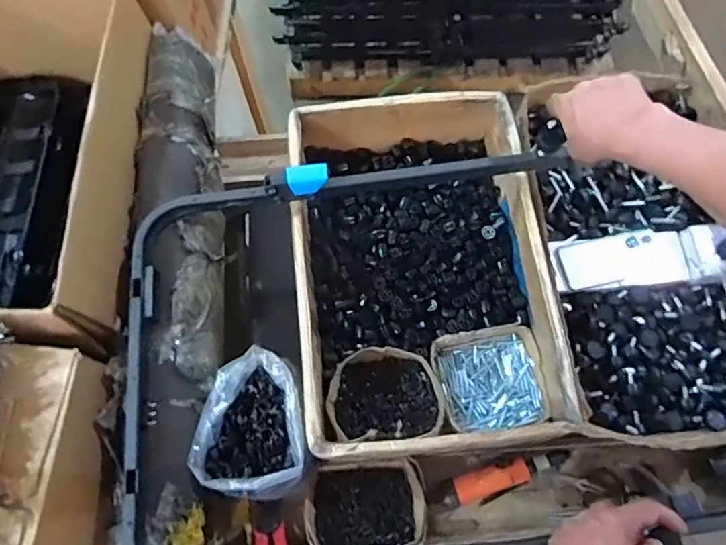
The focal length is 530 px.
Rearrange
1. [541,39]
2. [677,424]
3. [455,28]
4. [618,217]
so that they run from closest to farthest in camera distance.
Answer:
1. [677,424]
2. [618,217]
3. [455,28]
4. [541,39]

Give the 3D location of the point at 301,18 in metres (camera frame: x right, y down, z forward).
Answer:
(-0.194, -0.802, 1.668)

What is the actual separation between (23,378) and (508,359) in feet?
2.20

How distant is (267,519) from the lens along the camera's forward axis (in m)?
0.84

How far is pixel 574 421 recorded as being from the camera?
662 mm

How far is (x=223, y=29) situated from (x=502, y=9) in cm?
114.0

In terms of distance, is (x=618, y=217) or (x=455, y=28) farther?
(x=455, y=28)

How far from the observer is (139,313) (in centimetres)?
68.5

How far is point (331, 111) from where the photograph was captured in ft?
2.73

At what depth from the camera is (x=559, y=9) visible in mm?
1748

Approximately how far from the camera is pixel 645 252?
0.85 m

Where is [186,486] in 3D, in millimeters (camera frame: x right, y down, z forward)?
(-222, 270, 665)

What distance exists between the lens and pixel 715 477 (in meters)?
0.81

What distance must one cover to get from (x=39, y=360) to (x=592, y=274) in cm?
79.5

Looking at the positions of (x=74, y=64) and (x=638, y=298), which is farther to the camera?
(x=74, y=64)

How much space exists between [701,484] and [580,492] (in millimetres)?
187

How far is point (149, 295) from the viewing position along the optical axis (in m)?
0.70

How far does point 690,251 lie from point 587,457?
37.6cm

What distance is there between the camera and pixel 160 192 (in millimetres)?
767

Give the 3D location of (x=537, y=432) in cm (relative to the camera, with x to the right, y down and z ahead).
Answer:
(22.1, 20.3, 67.1)

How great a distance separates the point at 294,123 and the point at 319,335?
0.33 m

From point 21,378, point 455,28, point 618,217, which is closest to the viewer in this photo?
point 21,378

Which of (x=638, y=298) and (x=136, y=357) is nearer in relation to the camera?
(x=136, y=357)
